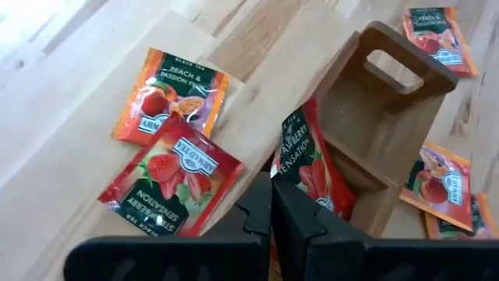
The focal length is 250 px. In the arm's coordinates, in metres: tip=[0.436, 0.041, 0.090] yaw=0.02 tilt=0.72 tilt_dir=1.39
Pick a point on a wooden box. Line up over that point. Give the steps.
Wooden box: pixel (374, 156)
Spot straight below the gripper: (246, 206)
Error right in the image ~ 0.092 m
Error up in the image ~ 0.034 m
Image right, in the arm's axes = (cos(yaw), sin(yaw)) = (cos(0.02), sin(0.02)) = (1.000, 0.020)
Image up, in the arm's axes = (-sin(yaw), cos(yaw)) = (-0.020, 1.000)
Move = error right * image right + error up * image up = 0.092 * (1.000, 0.020) + 0.034 * (-0.020, 1.000) = (0.091, 0.036) m
New position = tip + move = (0.436, 0.041) + (0.091, 0.036) = (0.527, 0.077) m
Distance to move = sqrt(0.091**2 + 0.036**2) = 0.098 m
Lined up to begin with (within 0.02 m)? 0.098 >= 0.02, so no
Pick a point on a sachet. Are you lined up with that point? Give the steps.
Sachet: pixel (308, 168)
Spot straight below the gripper: (246, 206)
Error right in the image ~ 0.022 m
Error up in the image ~ 0.013 m
Image right, in the arm's axes = (cos(yaw), sin(yaw)) = (cos(0.02), sin(0.02)) = (1.000, 0.020)
Image up, in the arm's axes = (-sin(yaw), cos(yaw)) = (-0.020, 1.000)
Move = error right * image right + error up * image up = 0.022 * (1.000, 0.020) + 0.013 * (-0.020, 1.000) = (0.022, 0.013) m
New position = tip + move = (0.436, 0.041) + (0.022, 0.013) = (0.458, 0.054) m
Distance to move = sqrt(0.022**2 + 0.013**2) = 0.026 m
Lined up (within 0.02 m)? 0.026 >= 0.02, so no
